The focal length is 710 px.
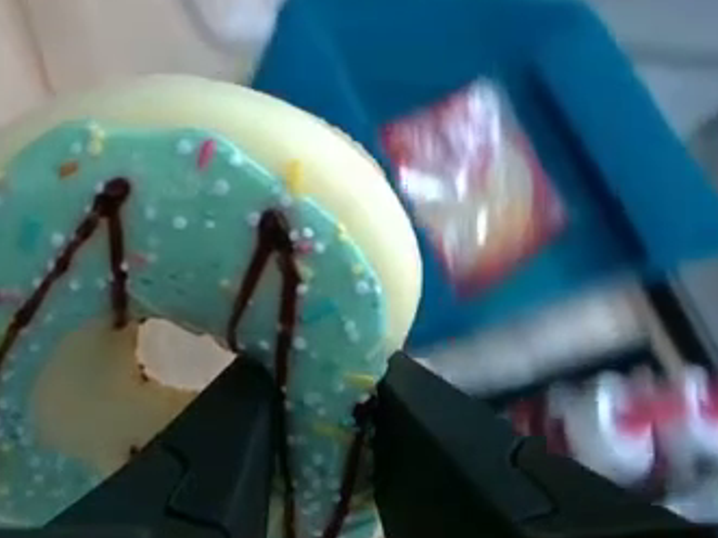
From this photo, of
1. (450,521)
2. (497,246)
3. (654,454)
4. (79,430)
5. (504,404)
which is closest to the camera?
(450,521)

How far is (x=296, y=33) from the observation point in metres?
0.32

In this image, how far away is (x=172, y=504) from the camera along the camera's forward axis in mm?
60

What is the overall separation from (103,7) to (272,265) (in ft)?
0.99

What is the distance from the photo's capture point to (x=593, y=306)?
0.45m

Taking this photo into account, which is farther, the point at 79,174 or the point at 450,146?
the point at 450,146

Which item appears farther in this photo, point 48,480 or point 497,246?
point 497,246

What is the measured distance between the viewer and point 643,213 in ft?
1.57

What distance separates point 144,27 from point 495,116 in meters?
0.21

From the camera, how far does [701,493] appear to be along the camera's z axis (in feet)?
0.89

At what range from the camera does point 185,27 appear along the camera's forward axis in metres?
0.36

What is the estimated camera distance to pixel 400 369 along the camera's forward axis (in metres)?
0.10

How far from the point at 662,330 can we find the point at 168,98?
45.5cm

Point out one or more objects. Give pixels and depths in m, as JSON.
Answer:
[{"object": "teal-iced donut", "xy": [152, 385], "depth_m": 0.097}]

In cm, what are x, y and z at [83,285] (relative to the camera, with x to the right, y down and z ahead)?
(-3.5, 0.2, 8.7)

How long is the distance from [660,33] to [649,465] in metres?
3.18

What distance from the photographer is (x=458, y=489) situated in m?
0.07

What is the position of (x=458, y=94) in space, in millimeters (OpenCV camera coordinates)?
(63, -114, 473)
